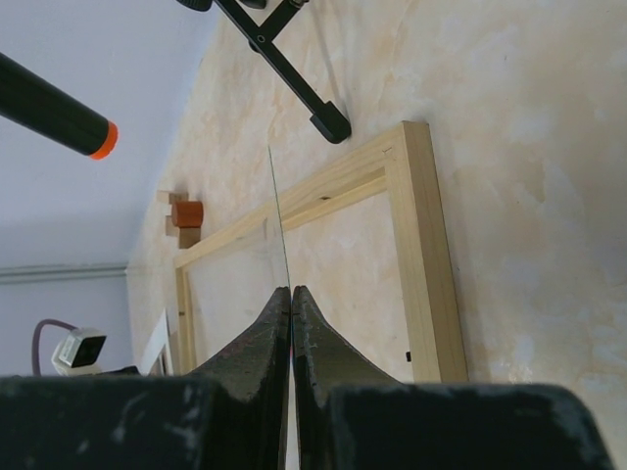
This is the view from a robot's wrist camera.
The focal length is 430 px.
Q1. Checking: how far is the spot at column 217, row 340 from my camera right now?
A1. approximately 474 millimeters

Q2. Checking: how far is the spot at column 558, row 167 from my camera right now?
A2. approximately 139 millimeters

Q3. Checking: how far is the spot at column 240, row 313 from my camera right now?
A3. approximately 408 millimeters

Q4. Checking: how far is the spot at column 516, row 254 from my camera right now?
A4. approximately 153 millimeters

